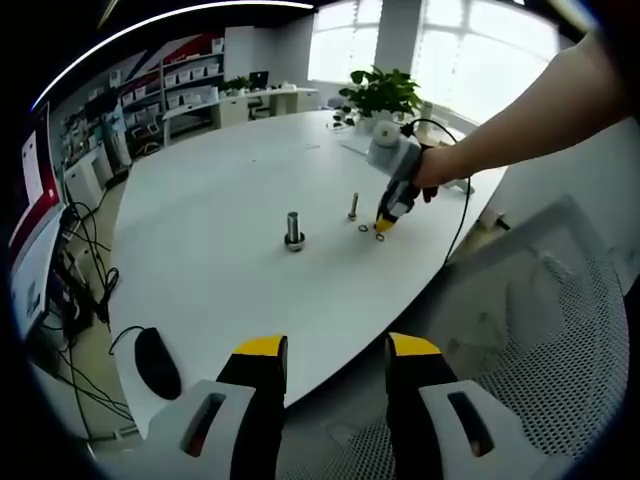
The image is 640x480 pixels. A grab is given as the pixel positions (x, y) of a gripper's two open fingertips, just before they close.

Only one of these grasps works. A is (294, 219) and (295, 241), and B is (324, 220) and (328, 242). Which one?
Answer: A

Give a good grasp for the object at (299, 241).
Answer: [[278, 223], [308, 239]]

